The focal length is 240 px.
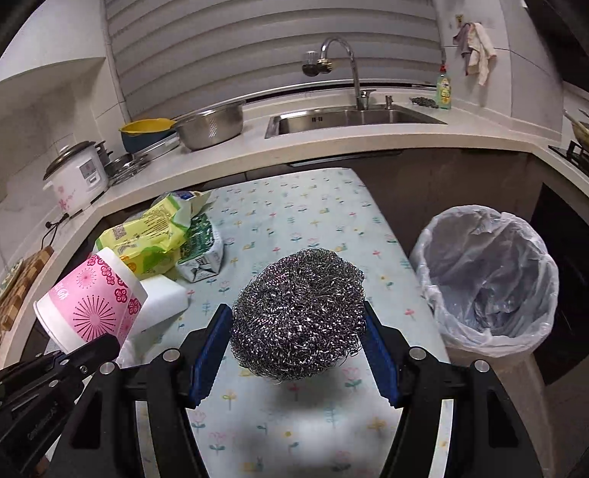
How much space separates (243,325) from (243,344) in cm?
1.0

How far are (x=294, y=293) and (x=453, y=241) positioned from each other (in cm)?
37.2

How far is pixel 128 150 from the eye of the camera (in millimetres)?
793

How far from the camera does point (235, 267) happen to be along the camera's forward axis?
32.3 centimetres

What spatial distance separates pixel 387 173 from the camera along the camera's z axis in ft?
1.890

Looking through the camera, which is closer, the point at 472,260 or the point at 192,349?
the point at 192,349

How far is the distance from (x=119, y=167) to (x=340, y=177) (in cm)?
94.4

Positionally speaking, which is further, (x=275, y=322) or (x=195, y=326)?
(x=195, y=326)

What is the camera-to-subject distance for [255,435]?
148 millimetres

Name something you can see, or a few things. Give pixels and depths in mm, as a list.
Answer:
- white sponge block (161,302): 243 mm
- steel scourer (299,317): 99 mm
- bin (488,283): 355 mm

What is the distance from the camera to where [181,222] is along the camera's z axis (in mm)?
297

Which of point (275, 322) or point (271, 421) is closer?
point (275, 322)

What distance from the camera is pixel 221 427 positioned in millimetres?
155

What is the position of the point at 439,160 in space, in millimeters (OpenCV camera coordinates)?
(406, -226, 549)

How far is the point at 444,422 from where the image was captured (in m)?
0.121

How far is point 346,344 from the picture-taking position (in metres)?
0.090

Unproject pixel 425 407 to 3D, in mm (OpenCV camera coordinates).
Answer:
(37, 47, 46)

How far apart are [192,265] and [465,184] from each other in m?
0.772
